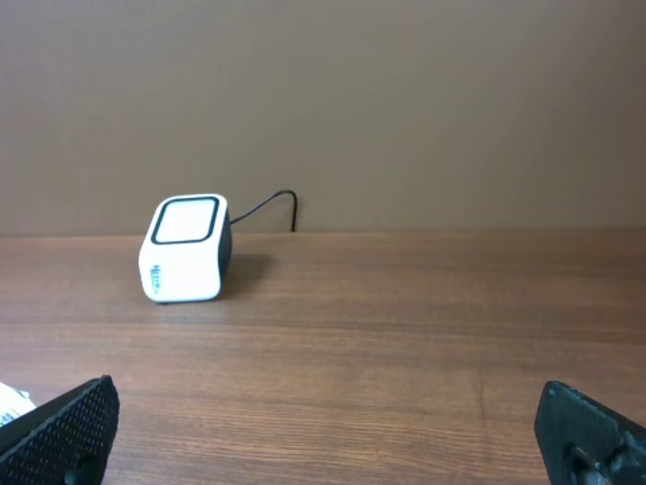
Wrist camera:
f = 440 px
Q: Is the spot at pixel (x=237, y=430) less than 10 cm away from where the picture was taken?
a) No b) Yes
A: a
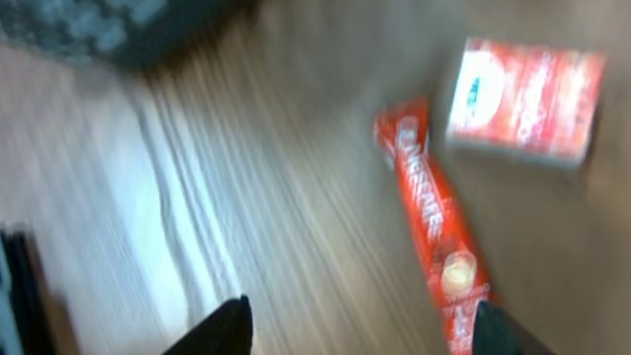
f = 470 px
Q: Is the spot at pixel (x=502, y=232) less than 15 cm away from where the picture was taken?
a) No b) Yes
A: a
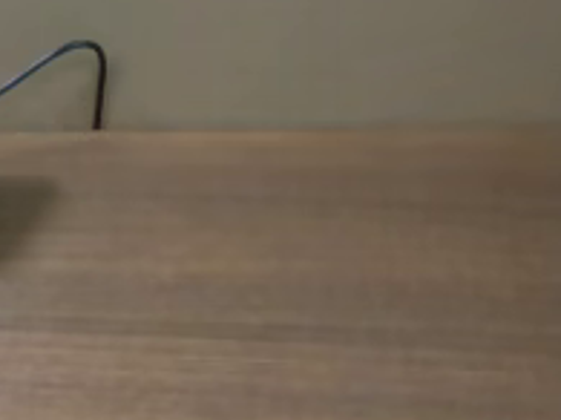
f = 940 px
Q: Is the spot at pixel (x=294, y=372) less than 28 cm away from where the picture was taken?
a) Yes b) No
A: b
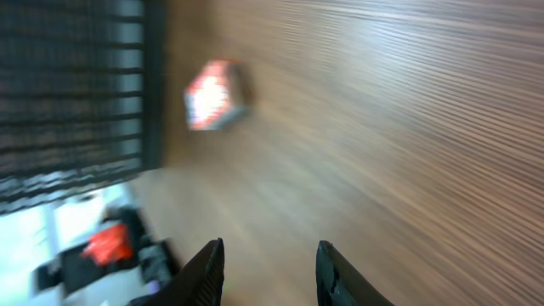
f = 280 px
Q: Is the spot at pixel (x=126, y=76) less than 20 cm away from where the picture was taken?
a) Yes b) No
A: b
